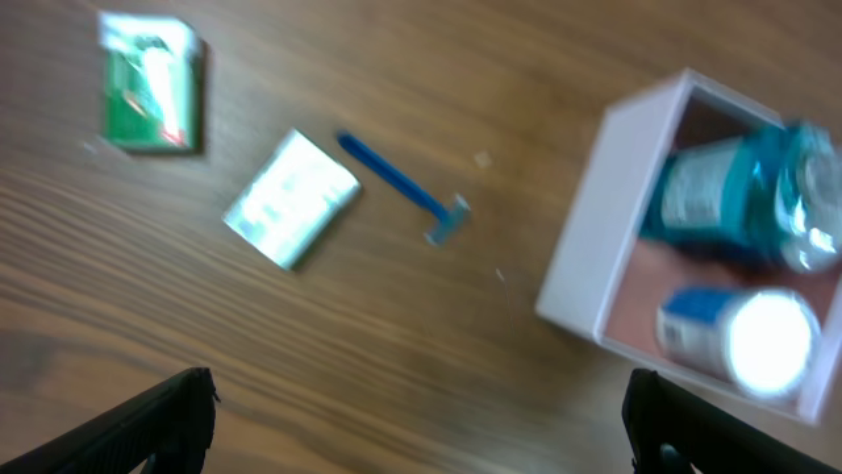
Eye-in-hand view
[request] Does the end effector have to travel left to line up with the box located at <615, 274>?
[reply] no
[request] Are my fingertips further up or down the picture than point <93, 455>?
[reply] The fingertips are further up in the picture.
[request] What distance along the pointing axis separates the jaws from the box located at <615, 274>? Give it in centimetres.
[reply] The forward offset of the box located at <615, 274> from the gripper's fingertips along the gripper's axis is 16.8 cm.
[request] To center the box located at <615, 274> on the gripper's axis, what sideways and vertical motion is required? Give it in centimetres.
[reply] The sideways and vertical offset from the gripper's axis to the box located at <615, 274> is 12.7 cm right and 7.1 cm down.
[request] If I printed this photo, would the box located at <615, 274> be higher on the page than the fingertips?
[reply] Yes.
